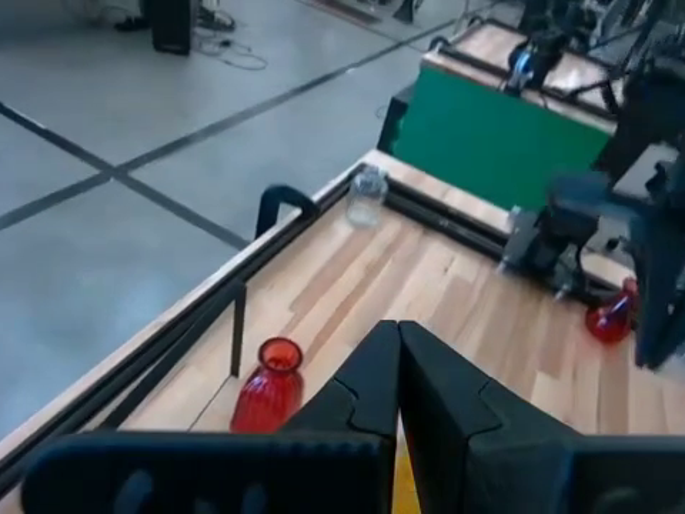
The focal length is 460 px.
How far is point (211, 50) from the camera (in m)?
3.441
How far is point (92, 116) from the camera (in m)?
2.431
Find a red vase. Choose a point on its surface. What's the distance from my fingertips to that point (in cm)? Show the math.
Where the fingertips would meet: at (402, 342), depth ≈ 11.0 cm
Red vase: at (269, 401), depth ≈ 39.6 cm
Forward = object depth - fingertip depth = 39.6 - 11.0 = 28.6 cm
Right of the fingertips ≈ -8.8 cm
Down from the fingertips ≈ 10.1 cm
Total distance = √(forward² + right² + down²) = √(28.6² + (-8.8)² + 10.1²) = 31.6 cm
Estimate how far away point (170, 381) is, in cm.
50.5
